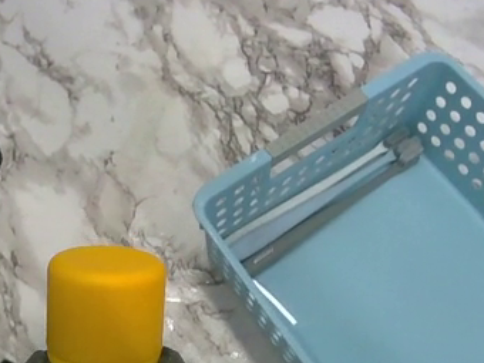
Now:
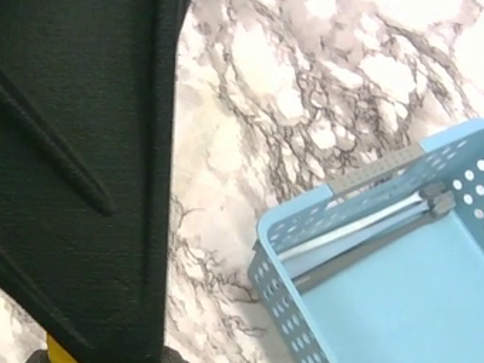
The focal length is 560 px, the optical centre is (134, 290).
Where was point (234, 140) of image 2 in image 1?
[182, 120]
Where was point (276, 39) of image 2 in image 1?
[216, 9]
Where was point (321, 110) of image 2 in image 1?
[270, 74]
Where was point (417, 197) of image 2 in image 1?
[382, 147]
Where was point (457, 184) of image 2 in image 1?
[422, 127]
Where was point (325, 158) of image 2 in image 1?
[279, 123]
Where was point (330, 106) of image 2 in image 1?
[280, 68]
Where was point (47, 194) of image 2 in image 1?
moved
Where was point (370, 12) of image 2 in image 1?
out of view
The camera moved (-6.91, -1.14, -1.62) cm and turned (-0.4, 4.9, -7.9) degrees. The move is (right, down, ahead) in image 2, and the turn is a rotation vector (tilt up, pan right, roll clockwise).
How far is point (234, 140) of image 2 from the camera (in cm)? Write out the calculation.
In image 1: (182, 120)
Lens distortion: small
With the camera's turn undone = (182, 120) rotated by (0.4, -4.9, 7.9) degrees = (157, 122)
Parallax in x = 157 − 234 = -77 px
Pixels from centre = 157 − 134 = 23 px
Depth = (focal length × move right − pixels from centre × move ahead) ÷ parallax = (560 × (-6.91) − 23 × (-1.62)) ÷ (-77) = (-3869.6 − (-37.26)) ÷ (-77) = -3832.34 ÷ (-77) = 49.8 cm
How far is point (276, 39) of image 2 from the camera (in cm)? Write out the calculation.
In image 1: (216, 9)
Lens distortion: small
With the camera's turn undone = (216, 9) rotated by (0.4, -4.9, 7.9) degrees = (206, 18)
Parallax in x = 206 − 276 = -70 px
Pixels from centre = 206 − 134 = 72 px
Depth = (focal length × move right − pixels from centre × move ahead) ÷ parallax = (560 × (-6.91) − 72 × (-1.62)) ÷ (-70) = (-3869.6 − (-116.64)) ÷ (-70) = -3752.96 ÷ (-70) = 53.6 cm
